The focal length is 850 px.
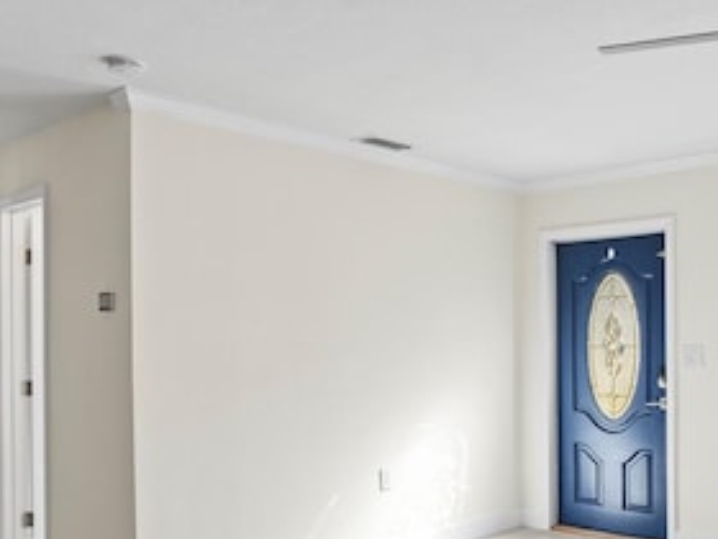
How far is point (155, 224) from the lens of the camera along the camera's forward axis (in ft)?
13.6

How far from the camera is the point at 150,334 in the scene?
4069 millimetres

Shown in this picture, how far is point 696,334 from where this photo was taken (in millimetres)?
4928

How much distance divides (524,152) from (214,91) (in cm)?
189

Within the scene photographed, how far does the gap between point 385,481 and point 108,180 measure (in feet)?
7.27

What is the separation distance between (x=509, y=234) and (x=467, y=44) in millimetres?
2885

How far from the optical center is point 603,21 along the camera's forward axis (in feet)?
9.66

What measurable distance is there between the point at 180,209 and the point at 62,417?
4.07 ft

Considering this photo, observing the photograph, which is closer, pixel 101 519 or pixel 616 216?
pixel 101 519

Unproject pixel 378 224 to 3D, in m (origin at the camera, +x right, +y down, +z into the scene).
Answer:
(0.13, -0.25, 5.10)

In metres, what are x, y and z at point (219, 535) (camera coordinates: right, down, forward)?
(-0.67, 1.30, 4.21)

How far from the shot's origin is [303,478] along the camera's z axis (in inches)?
180

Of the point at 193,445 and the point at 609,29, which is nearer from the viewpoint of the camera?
the point at 609,29

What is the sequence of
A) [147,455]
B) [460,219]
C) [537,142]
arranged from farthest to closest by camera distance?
[460,219]
[537,142]
[147,455]

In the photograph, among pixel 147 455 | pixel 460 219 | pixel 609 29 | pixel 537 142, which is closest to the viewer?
pixel 609 29

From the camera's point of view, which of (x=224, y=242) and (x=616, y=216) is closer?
(x=224, y=242)

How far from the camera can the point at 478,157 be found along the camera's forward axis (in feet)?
17.1

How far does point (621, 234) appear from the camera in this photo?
5.42 m

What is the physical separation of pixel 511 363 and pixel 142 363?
2791 mm

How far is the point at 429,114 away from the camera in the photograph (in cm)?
423

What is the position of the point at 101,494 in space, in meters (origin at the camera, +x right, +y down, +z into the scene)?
(-1.20, 1.07, 4.18)

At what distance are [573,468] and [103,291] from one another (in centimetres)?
329

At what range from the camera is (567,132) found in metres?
4.48
